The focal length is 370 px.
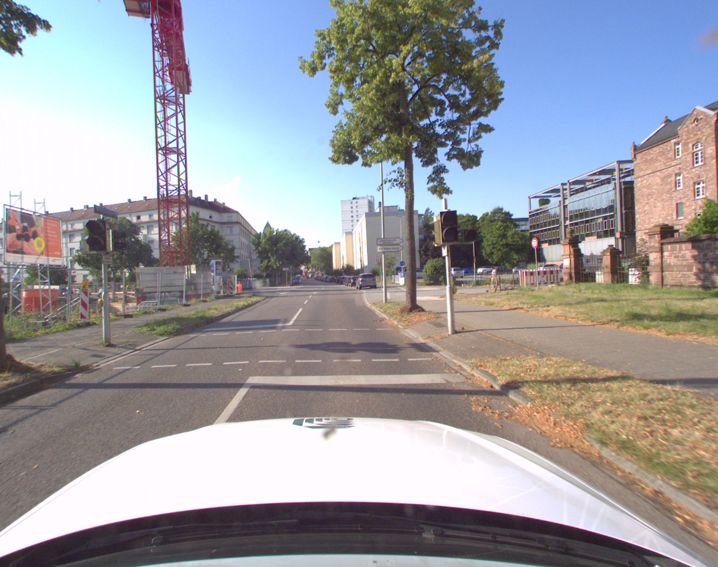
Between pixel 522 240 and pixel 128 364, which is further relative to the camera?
pixel 522 240

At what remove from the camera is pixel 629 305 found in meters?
11.3

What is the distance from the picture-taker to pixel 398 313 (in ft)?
42.9

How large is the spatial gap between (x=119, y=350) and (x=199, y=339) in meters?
2.00

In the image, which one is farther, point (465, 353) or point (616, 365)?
point (465, 353)

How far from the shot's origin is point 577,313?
1066 cm

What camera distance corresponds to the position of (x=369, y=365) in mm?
6434

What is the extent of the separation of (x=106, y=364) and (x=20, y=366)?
140 centimetres

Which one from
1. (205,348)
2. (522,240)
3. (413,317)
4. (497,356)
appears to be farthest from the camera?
(522,240)

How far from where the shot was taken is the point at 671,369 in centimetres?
537

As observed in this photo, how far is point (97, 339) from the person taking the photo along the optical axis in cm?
895

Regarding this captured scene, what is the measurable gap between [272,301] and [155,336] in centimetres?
1479

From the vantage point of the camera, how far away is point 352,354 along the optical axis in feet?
24.1

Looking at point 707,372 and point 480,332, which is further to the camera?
point 480,332

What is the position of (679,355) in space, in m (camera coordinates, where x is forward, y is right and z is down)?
(6.06, 4.67, 1.04)

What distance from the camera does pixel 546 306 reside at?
1274cm

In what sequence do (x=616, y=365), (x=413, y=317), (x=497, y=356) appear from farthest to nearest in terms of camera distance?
(x=413, y=317) > (x=497, y=356) > (x=616, y=365)

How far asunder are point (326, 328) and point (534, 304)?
7285 millimetres

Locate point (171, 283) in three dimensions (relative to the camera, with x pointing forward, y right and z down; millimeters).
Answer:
(28924, -15619, -37)

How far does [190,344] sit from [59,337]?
401 centimetres

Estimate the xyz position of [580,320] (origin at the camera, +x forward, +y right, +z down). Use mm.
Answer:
(9938, 5443, 890)

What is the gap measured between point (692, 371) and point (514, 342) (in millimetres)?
2709

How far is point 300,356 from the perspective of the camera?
718cm
